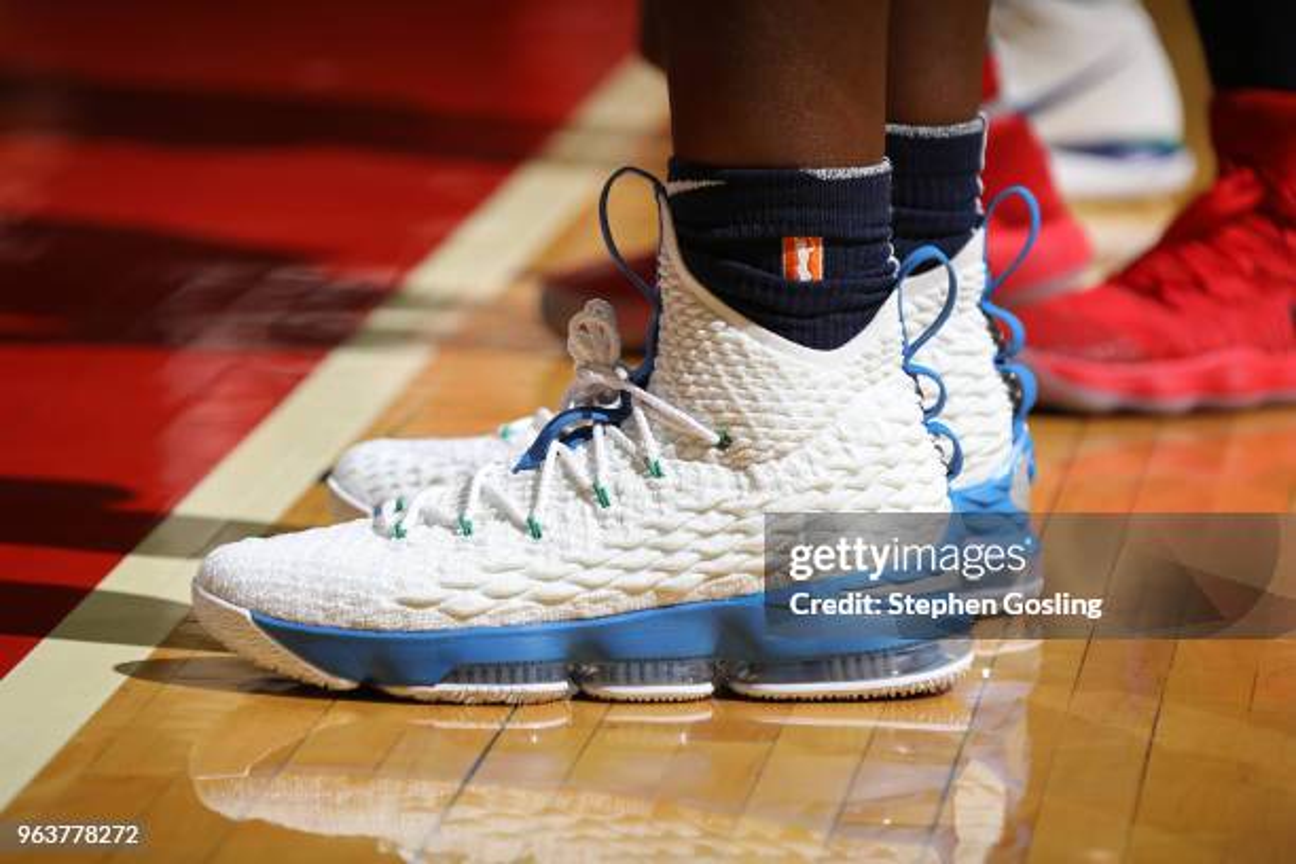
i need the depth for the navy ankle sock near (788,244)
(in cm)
The depth is 126.6 centimetres.

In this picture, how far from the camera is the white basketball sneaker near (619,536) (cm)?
129.0 centimetres.

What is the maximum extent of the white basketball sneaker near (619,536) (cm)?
Around 28.9 centimetres long.

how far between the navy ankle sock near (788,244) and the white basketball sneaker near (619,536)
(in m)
0.131 metres or so.

